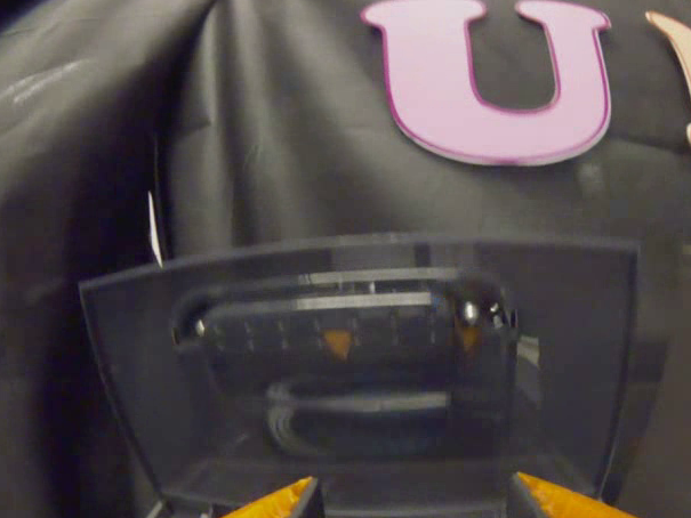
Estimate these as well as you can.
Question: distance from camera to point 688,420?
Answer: Somewhere near 29 cm.

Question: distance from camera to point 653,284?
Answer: Somewhere near 34 cm.

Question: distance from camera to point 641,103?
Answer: Somewhere near 31 cm.

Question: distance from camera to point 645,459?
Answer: Somewhere near 28 cm.

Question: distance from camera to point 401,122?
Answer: Somewhere near 38 cm.

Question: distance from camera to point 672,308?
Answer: Somewhere near 33 cm.

